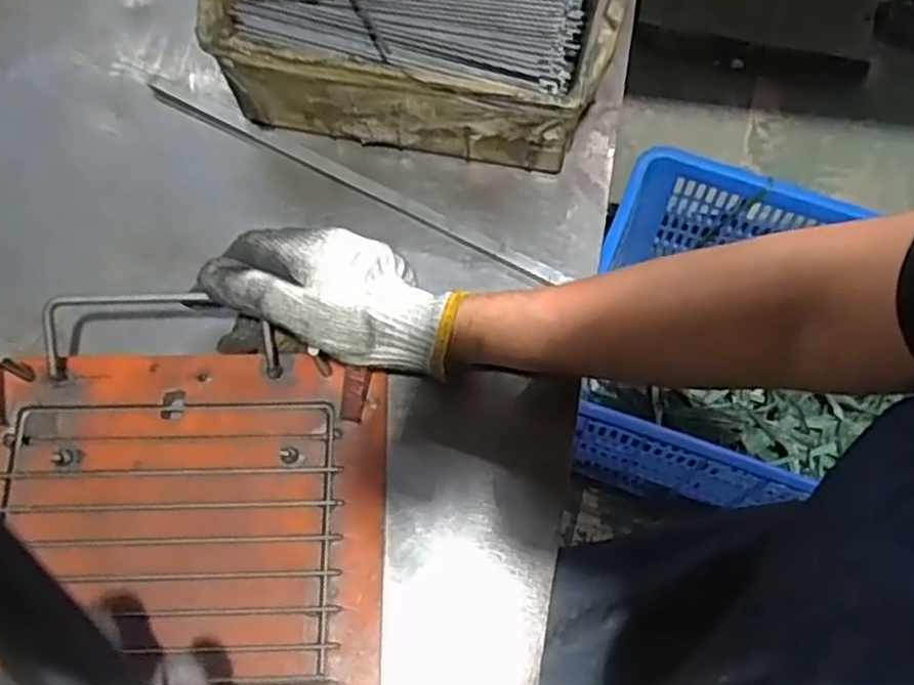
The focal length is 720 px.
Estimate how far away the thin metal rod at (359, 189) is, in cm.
49.0
